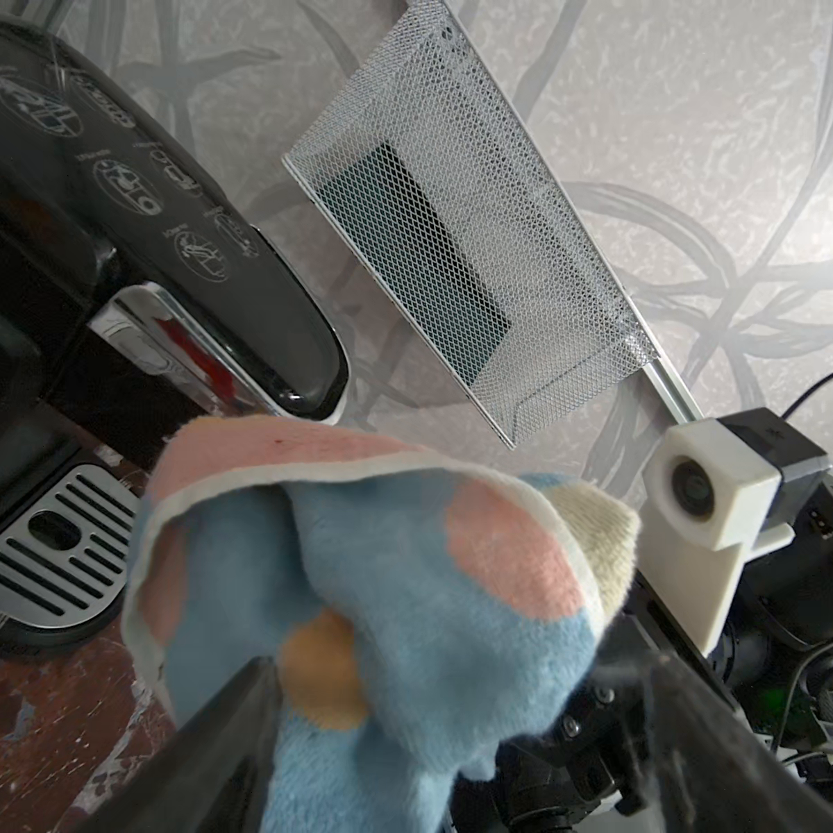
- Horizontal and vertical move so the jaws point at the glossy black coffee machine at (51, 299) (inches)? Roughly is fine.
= left 6, up 2
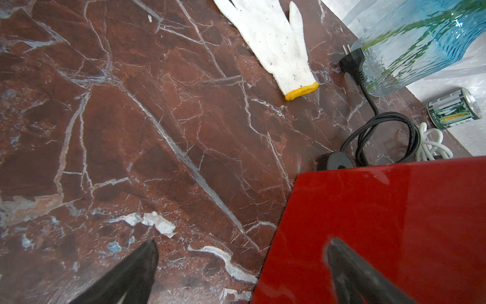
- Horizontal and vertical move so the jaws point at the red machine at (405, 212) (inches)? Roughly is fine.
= right 4, up 0
